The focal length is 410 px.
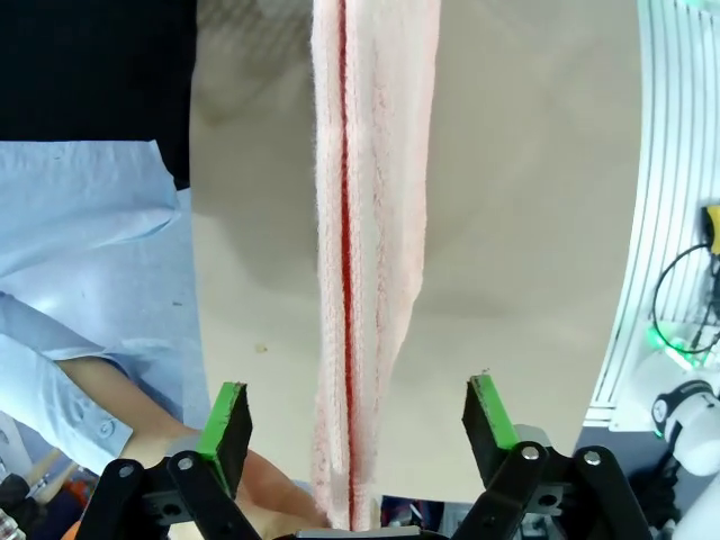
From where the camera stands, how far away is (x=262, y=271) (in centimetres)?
54.3

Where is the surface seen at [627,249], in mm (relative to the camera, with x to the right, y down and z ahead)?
(346, -35, 447)

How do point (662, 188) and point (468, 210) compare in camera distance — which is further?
point (662, 188)

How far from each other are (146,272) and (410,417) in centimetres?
141.8

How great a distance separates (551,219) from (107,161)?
52.9 cm

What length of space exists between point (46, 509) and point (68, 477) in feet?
1.197

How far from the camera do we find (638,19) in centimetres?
35.7

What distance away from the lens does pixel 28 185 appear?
30.5 centimetres

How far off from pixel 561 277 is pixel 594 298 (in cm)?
5.8

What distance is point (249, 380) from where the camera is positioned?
1.963ft

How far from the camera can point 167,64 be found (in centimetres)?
43.0

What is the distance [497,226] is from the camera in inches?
18.60

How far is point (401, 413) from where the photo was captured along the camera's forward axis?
1.867 feet

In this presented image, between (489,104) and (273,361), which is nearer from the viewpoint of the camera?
(489,104)

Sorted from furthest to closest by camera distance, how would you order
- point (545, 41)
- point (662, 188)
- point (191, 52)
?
1. point (662, 188)
2. point (191, 52)
3. point (545, 41)

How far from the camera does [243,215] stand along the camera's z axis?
1.721 ft

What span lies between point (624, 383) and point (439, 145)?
0.578 metres

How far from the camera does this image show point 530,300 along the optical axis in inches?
19.30

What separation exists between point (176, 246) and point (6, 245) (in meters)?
1.298

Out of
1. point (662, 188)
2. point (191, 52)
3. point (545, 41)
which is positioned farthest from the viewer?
point (662, 188)

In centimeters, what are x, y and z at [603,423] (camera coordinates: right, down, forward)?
(49.2, 29.6, 68.0)

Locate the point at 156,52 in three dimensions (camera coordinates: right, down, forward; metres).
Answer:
(-0.247, -0.275, 0.405)

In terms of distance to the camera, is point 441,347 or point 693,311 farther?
point 693,311
